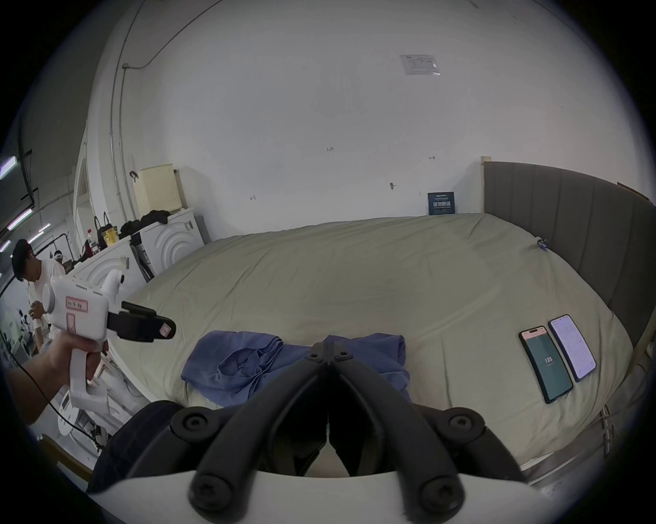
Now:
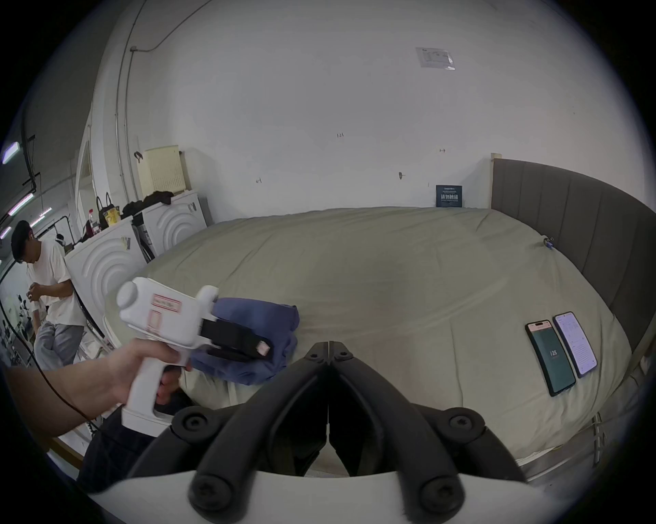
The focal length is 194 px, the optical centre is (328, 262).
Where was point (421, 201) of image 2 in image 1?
[414, 210]
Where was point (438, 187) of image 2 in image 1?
[430, 195]
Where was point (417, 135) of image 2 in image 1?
[406, 144]
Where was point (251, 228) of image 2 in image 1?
[247, 245]
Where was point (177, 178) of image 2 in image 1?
[173, 197]
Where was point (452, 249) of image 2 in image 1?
[444, 259]
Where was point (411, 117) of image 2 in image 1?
[399, 127]
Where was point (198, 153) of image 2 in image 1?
[193, 171]
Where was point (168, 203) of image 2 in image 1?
[165, 222]
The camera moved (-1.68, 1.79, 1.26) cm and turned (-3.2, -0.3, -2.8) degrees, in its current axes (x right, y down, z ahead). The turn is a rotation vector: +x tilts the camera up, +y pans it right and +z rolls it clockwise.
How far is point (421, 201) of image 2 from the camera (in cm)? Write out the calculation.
Match in image 1: (414, 210)
Lens distortion: too large to triangulate
Depth by eye ≈ 109.2 cm
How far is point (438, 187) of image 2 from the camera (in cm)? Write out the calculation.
Match in image 1: (430, 195)
Lens distortion: too large to triangulate
Depth by eye ≈ 101.6 cm
